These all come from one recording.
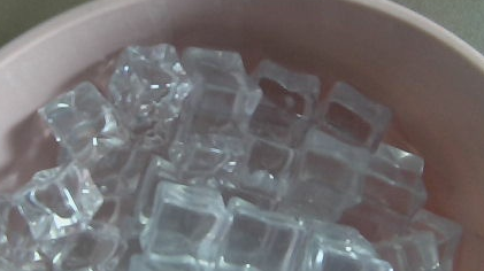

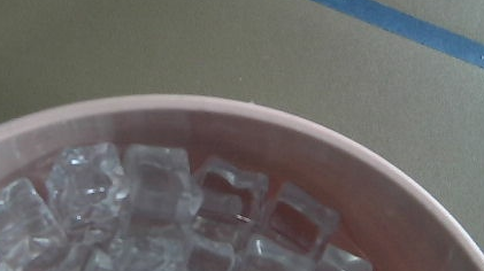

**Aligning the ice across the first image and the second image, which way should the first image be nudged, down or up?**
Down

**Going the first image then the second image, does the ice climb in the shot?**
No

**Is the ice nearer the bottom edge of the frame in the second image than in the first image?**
Yes

